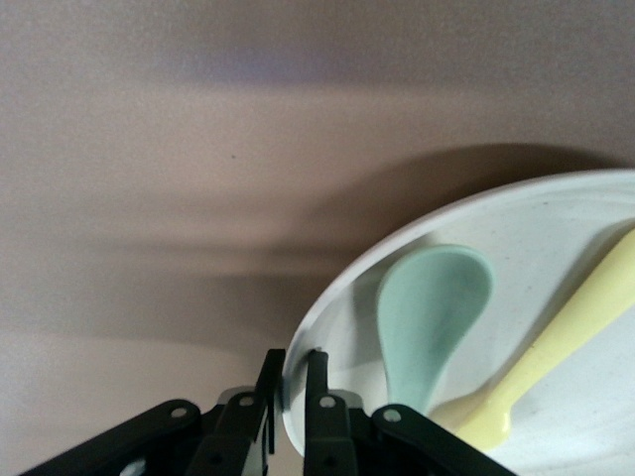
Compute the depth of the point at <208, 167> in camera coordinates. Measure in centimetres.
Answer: roughly 12.0 cm
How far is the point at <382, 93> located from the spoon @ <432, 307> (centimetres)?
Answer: roughly 8.0 cm
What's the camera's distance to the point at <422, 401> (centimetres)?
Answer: roughly 16.8 cm
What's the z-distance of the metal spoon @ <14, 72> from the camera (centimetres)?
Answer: not visible
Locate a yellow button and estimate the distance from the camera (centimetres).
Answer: yellow button not found
